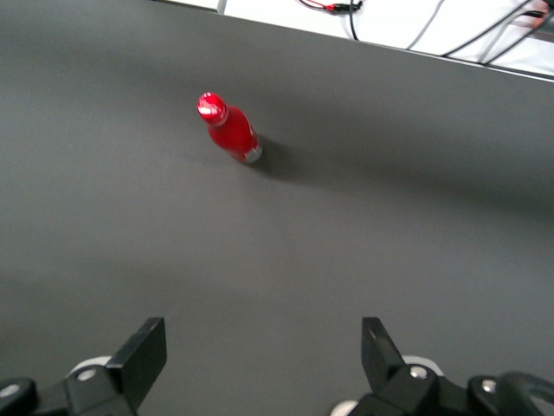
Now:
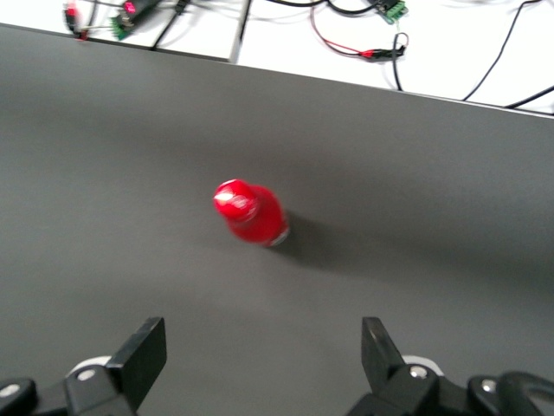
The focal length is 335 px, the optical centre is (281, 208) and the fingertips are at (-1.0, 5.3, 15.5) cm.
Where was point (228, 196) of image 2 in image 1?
[207, 106]
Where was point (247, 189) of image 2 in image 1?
[221, 103]
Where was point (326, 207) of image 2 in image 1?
[292, 133]
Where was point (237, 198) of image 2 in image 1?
[213, 107]
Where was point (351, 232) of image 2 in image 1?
[310, 153]
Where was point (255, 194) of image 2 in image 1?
[228, 108]
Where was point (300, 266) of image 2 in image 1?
[270, 178]
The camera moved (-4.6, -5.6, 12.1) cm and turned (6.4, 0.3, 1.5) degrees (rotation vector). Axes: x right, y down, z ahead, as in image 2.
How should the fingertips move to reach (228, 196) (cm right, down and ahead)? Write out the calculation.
Match in image 1: (207, 106)
Lens distortion: small
Corrected for the turn = (207, 106) rotated by (-6.4, -0.3, -1.5) degrees = (205, 148)
Parallax in y = 148 - 196 = -48 px
Pixels from centre = 148 - 208 = -60 px
Depth = (focal length × move down - pixels from centre × move ahead) / parallax = (335 × (-5.6) - (-60) × 12.1) / (-48) = (-1876 - (-726)) / (-48) = -1150 / (-48) = 24.0 cm
Right of the camera = (x - centre x) × depth / focal length = (228 - 281) × 24.0 / 335 = -3.8 cm
Down from the camera = (y - centre y) × depth / focal length = (196 - 208) × 24.0 / 335 = -0.9 cm
Offset = (right, down, depth) - fingertips = (-3.8, -0.9, 24.0) - (-1.0, 5.3, 15.5) = (-2.8, -6.2, 8.5) cm
Between the fingers? no
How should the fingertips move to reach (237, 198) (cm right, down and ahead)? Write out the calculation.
Match in image 1: (213, 107)
Lens distortion: small
Corrected for the turn = (213, 107) rotated by (-6.4, -0.3, -1.5) degrees = (211, 148)
Parallax in y = 148 - 198 = -50 px
Pixels from centre = 148 - 208 = -60 px
Depth = (focal length × move down - pixels from centre × move ahead) / parallax = (335 × (-5.6) - (-60) × 12.1) / (-50) = (-1876 - (-726)) / (-50) = -1150 / (-50) = 23.0 cm
Right of the camera = (x - centre x) × depth / focal length = (237 - 281) × 23.0 / 335 = -3.0 cm
Down from the camera = (y - centre y) × depth / focal length = (198 - 208) × 23.0 / 335 = -0.7 cm
Offset = (right, down, depth) - fingertips = (-3.0, -0.7, 23.0) - (-1.0, 5.3, 15.5) = (-2.0, -6.0, 7.5) cm
Between the fingers? no
